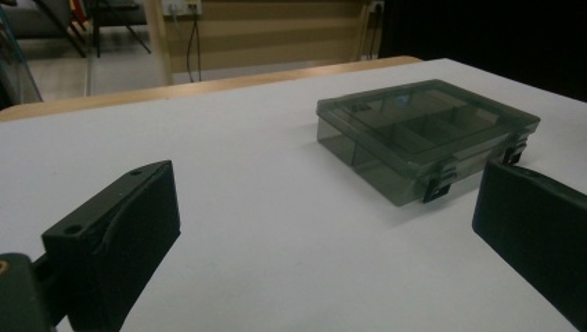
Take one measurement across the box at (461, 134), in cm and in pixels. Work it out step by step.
True size ≈ 21.0 cm
Endpoints: (337, 156), (538, 122)
Size in pixels = √((538 − 337)² + (156 − 122)²) = 204 px
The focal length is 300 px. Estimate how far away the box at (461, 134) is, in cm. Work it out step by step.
Distance = focal length × true size / size in pixels = 300 × 21.0 / 204 = 30.9 cm
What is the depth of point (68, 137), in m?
0.31
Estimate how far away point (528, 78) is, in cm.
97.6
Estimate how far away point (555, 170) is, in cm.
31.8
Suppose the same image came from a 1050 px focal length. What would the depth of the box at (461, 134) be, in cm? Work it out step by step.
Distance = focal length × true size / size in pixels = 1050 × 21.0 / 204 = 108.1 cm
